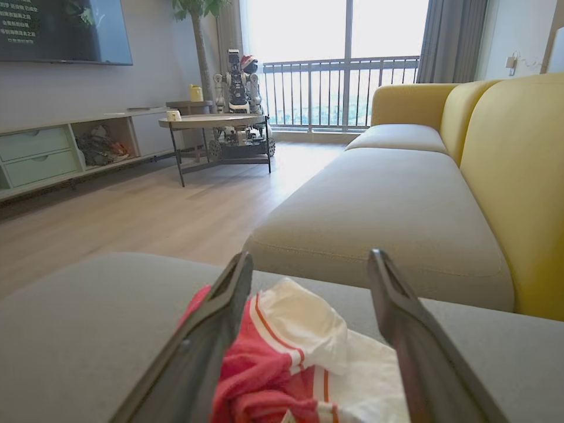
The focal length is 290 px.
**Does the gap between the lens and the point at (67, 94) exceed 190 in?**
no

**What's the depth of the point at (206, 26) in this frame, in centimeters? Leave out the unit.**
365.8

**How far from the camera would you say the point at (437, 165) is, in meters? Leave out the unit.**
1.137

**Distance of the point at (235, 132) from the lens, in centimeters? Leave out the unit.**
320.2

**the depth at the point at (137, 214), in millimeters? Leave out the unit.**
1806

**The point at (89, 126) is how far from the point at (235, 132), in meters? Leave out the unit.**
1.288

